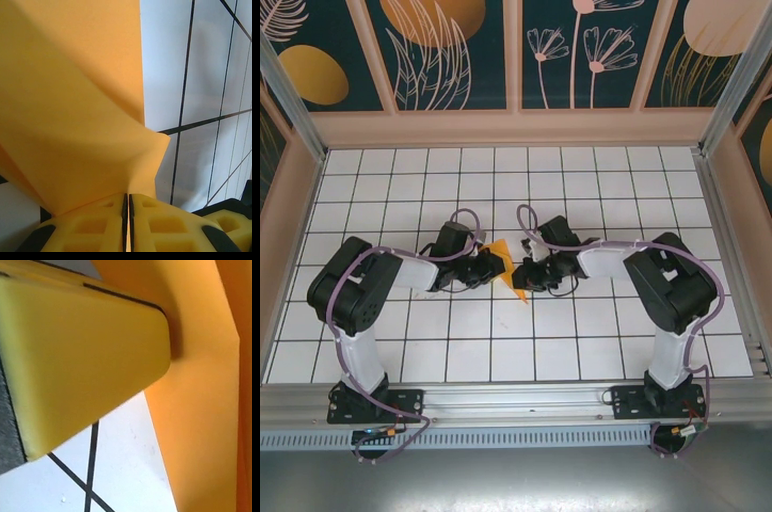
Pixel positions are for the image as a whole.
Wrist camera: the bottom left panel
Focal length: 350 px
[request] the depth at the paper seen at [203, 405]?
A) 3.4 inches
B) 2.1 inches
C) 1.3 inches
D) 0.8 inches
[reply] A
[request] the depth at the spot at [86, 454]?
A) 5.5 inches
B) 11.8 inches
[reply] A
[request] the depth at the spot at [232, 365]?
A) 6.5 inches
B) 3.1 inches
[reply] B
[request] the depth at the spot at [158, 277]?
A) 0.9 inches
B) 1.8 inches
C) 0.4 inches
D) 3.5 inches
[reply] D
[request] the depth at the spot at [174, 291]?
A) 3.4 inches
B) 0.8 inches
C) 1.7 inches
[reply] A
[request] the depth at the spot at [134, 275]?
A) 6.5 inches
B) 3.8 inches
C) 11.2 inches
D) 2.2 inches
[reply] B
